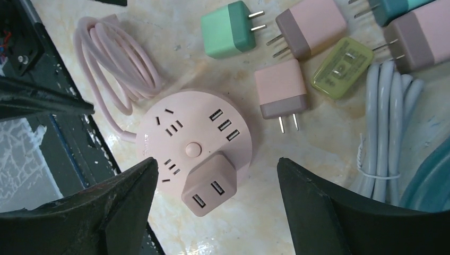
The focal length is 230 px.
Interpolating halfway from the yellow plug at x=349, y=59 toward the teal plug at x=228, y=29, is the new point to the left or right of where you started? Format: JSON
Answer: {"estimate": "left"}
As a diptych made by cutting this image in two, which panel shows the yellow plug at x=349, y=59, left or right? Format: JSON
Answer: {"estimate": "right"}
